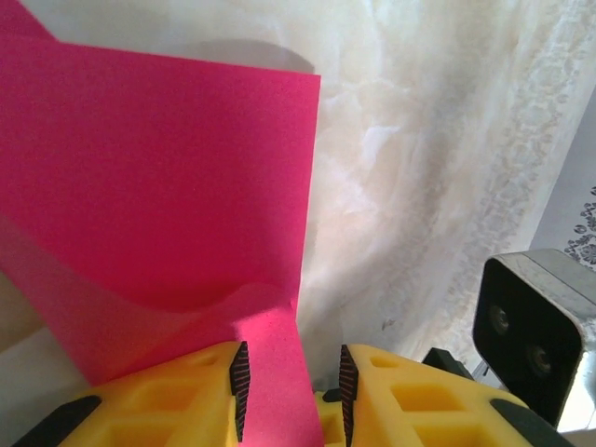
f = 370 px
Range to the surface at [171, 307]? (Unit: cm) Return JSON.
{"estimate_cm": 7.5}
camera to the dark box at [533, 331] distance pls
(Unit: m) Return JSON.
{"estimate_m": 0.106}
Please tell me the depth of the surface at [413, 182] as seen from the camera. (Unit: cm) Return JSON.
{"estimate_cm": 15.1}
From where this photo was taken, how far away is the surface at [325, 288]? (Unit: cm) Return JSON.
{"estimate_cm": 12.6}
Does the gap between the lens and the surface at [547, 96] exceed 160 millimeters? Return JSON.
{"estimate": true}
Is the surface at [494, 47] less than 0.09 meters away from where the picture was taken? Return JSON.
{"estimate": false}
